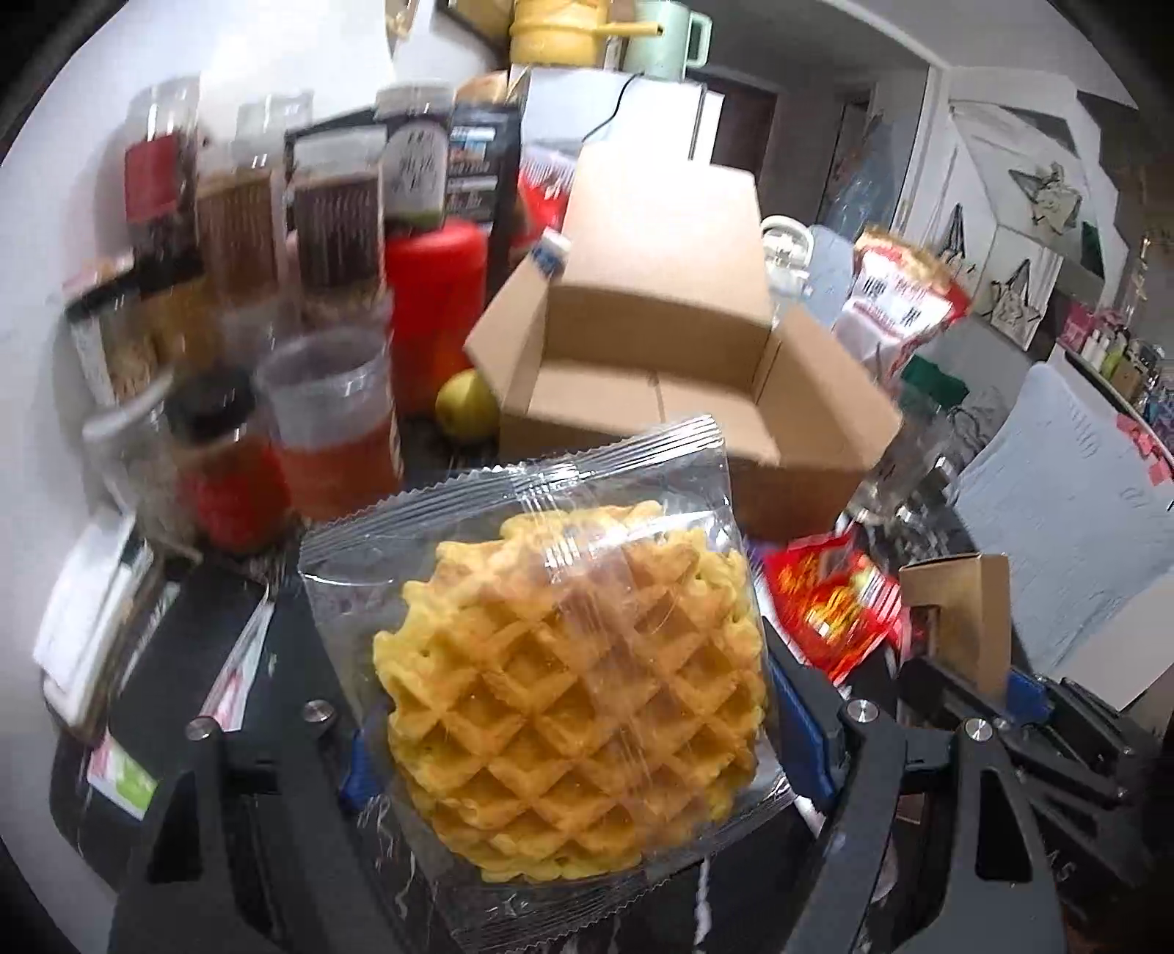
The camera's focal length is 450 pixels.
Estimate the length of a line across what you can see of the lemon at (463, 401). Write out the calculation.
Actual size ≈ 5.5 cm
Edge pixels: (455, 375), (477, 444)
Apparent size = √((477 - 455)² + (444 - 375)²) = 72 px
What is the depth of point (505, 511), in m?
0.10
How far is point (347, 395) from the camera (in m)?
0.21
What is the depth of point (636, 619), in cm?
8.4
